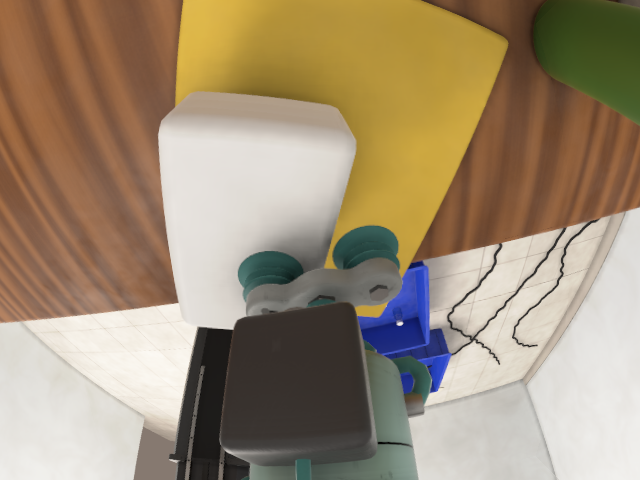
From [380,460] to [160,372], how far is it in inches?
106.03

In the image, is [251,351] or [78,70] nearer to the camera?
[251,351]

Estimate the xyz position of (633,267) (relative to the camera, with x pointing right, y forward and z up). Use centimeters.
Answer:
(178.7, 118.6, -15.7)

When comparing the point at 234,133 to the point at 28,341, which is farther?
the point at 28,341

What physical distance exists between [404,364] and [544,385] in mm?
3351

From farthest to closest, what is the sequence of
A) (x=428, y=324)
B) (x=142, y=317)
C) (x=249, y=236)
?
(x=142, y=317), (x=428, y=324), (x=249, y=236)

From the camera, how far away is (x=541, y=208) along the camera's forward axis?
0.818ft

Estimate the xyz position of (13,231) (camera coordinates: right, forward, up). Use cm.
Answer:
(-33.8, 23.6, 0.9)

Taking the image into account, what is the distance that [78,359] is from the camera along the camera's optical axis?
2155mm

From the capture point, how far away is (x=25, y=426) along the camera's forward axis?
58.45 inches

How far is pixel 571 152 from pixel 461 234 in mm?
130

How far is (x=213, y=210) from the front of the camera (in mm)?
128

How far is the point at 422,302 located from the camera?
4.774 feet

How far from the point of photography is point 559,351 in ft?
6.78

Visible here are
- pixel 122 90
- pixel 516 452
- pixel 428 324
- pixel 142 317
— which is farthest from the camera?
pixel 516 452

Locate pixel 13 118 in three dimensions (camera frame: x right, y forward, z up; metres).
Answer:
(-0.254, 0.163, 0.101)

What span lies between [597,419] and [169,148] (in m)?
2.84

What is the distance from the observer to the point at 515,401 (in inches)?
103.15

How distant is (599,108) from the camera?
0.594ft

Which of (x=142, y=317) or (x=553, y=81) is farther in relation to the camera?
(x=142, y=317)

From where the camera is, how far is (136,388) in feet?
8.10

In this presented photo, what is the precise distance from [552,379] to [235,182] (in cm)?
323.6

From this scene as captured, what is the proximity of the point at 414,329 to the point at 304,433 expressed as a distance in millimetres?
1795
